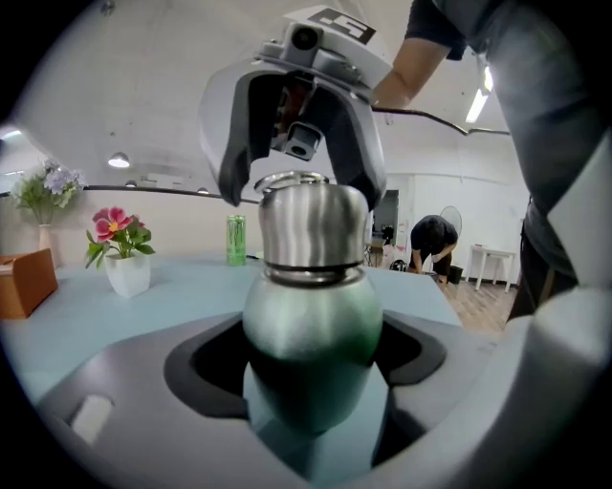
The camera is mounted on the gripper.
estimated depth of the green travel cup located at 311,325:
6.0 centimeters
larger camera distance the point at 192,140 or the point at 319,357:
The point at 192,140
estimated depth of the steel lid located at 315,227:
6.2 centimeters
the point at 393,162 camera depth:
268.3 centimeters
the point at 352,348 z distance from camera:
6.2 centimeters
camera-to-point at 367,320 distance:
6.9 centimeters
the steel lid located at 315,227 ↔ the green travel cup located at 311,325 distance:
4.4 centimeters
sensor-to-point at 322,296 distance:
6.4 centimeters
